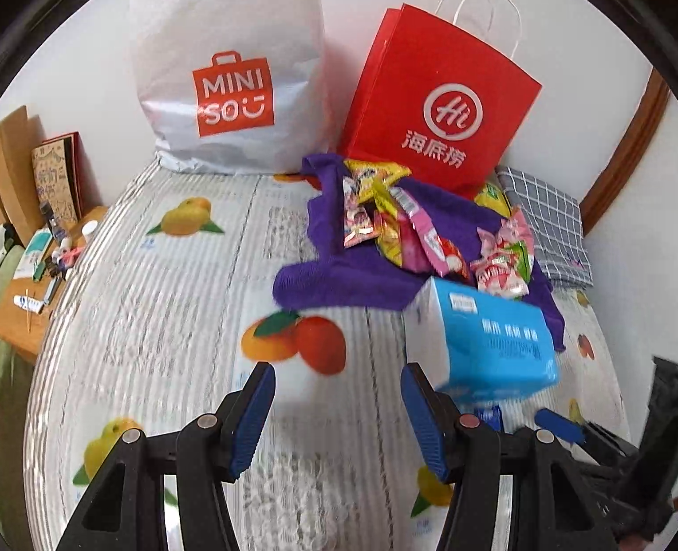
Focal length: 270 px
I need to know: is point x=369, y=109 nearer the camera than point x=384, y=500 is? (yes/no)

No.

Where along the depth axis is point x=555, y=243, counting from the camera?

0.430 m.

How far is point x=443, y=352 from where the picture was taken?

0.172 m.

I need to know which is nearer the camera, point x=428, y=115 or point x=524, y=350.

Point x=524, y=350.

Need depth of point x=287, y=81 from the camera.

0.231 m.

